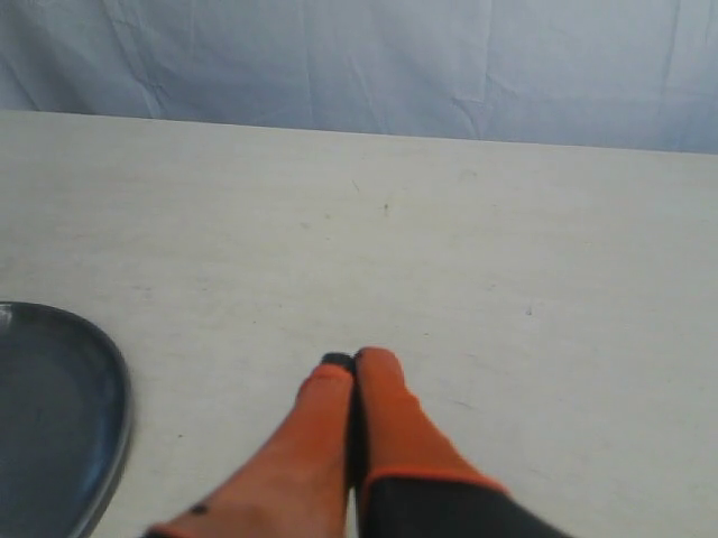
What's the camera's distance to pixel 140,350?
0.364m
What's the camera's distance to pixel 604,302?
0.392m
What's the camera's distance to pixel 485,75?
0.688m
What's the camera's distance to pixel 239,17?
0.718m
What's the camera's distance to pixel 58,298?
0.406m
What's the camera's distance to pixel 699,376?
0.337m
